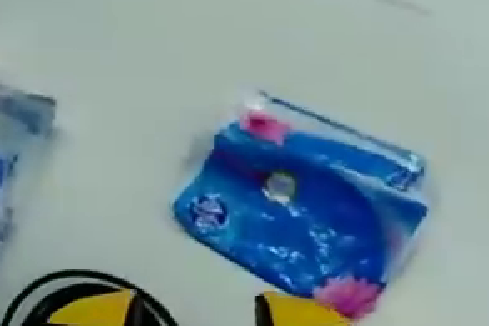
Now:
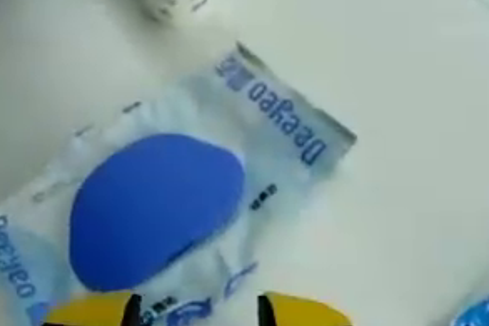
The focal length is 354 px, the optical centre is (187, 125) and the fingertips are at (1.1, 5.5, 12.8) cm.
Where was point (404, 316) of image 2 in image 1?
[141, 208]
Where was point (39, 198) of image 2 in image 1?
out of view
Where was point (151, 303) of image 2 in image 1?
out of view
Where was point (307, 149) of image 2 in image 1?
[30, 122]
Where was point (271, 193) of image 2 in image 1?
[15, 161]
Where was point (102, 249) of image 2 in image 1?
out of view
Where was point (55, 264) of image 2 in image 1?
out of view
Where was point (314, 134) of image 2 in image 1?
[30, 111]
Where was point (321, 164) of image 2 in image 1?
[44, 128]
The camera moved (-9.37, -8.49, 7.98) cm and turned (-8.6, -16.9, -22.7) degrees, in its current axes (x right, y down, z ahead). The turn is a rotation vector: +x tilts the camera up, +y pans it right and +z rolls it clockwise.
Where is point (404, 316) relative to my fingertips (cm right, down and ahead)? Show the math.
Same point in image 1: (141, 208)
Lens distortion: too large to triangulate
Depth ~ 14.2 cm
Right of the camera ~ 11.6 cm
Down from the camera ~ 10.2 cm
From the fingertips = (right, down, depth) - fingertips = (11.6, 10.2, 14.2) - (1.1, 5.5, 12.8) = (10.5, 4.7, 1.4) cm
Is that point where the fingertips would close? no
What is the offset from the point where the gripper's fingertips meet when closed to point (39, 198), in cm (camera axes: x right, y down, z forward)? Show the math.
Same point in image 1: out of view, so can't triangulate
Depth ~ 21.1 cm
Right of the camera ~ -9.6 cm
Down from the camera ~ 4.7 cm
From the fingertips = (right, down, depth) - fingertips = (-9.6, 4.7, 21.1) - (1.1, 5.5, 12.8) = (-10.7, -0.8, 8.3) cm
Is that point where the fingertips would close? no
